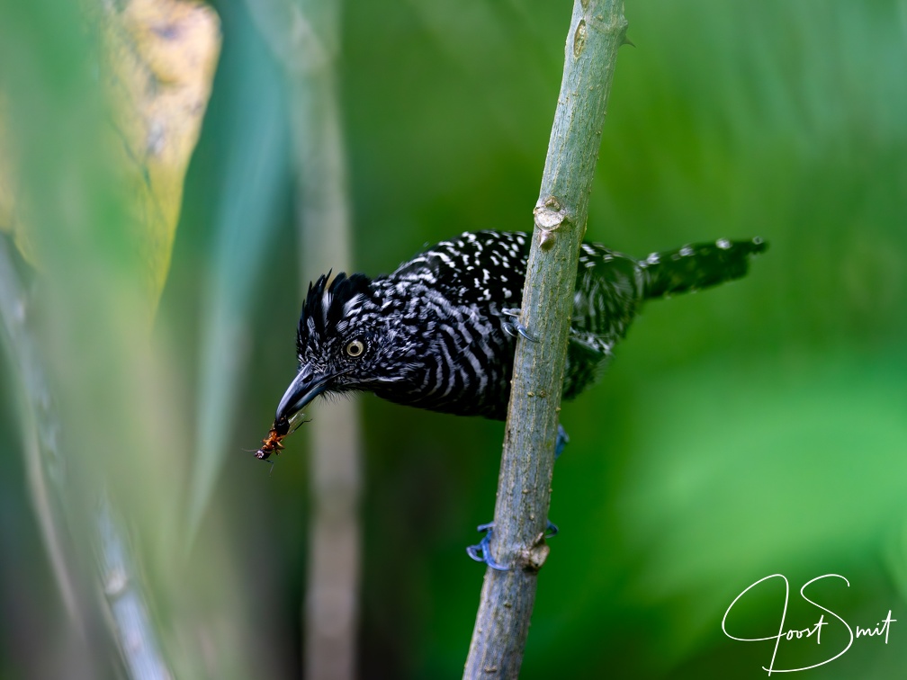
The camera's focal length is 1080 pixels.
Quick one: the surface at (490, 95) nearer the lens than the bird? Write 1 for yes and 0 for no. 0
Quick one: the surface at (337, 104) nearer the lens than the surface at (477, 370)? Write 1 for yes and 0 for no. 0
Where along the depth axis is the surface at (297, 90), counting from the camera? 37.5 centimetres from the camera.
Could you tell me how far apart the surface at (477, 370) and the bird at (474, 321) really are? ~1.3 centimetres
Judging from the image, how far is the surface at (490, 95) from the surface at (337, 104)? Just about 5.5 centimetres.
